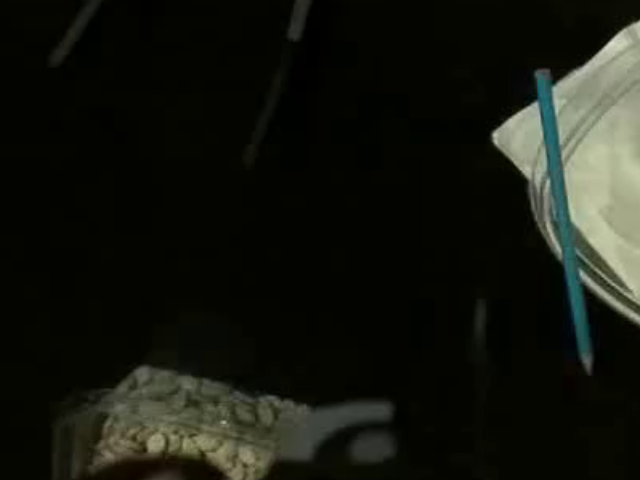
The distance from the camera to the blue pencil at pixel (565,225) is 22.2in.
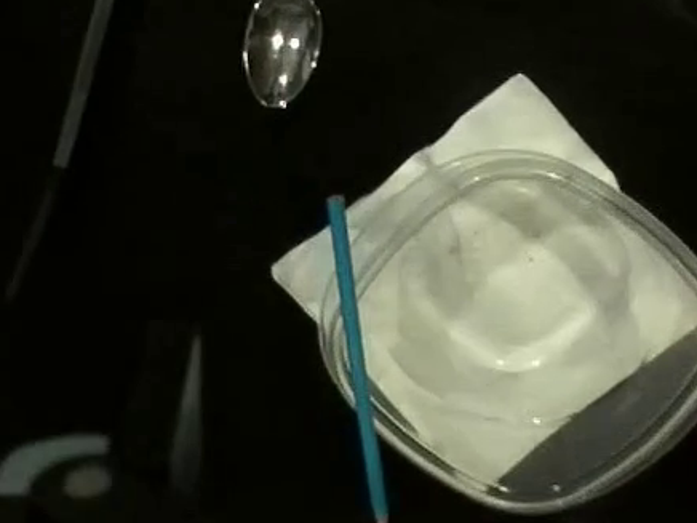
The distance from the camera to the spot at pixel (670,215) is 22.9in.
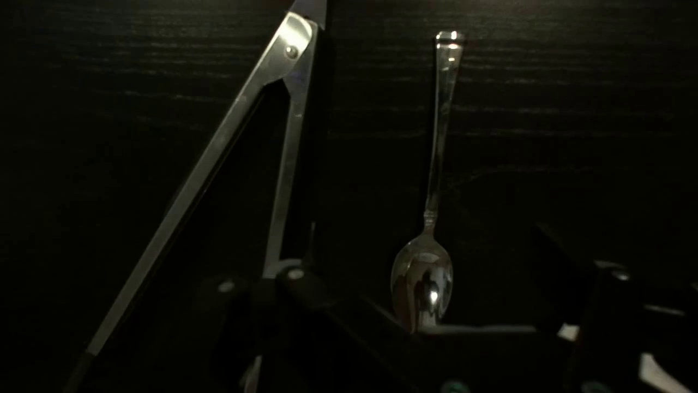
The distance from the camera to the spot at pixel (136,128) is 8.3in.
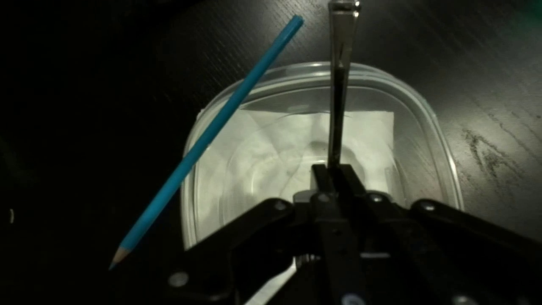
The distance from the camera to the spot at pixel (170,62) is 11.0in.
